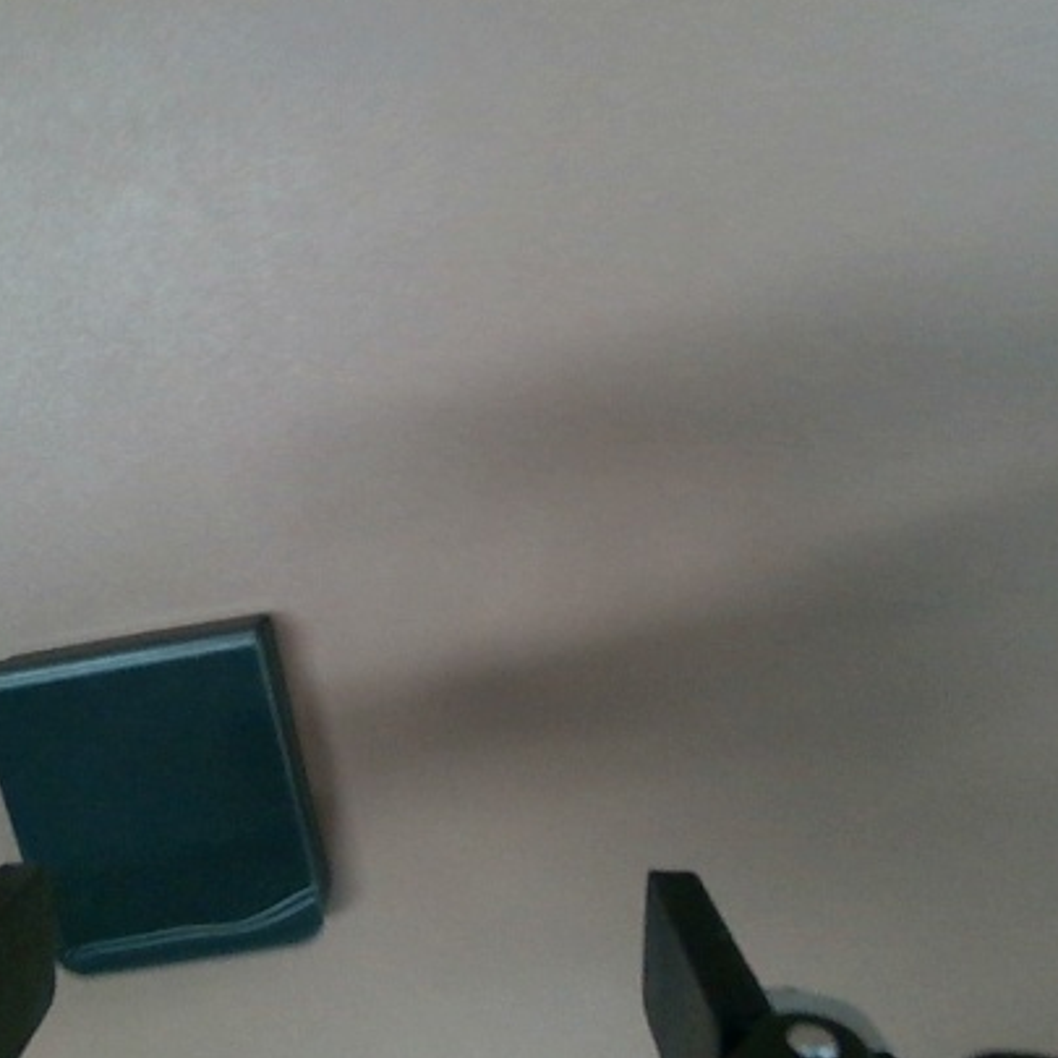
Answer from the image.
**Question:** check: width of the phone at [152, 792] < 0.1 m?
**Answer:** Yes.

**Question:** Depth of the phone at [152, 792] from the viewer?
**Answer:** About 0.244 m.

